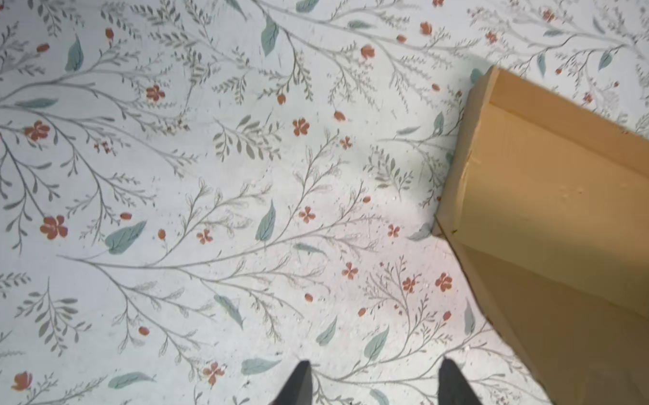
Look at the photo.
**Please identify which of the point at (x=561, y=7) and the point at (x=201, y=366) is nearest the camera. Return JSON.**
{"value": "point at (x=201, y=366)"}

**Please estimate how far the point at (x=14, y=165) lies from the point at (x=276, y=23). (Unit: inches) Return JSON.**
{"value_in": 9.5}

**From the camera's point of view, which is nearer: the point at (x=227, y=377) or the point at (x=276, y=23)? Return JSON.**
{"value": "point at (x=227, y=377)"}

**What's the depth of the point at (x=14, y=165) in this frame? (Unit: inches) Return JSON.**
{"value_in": 11.7}

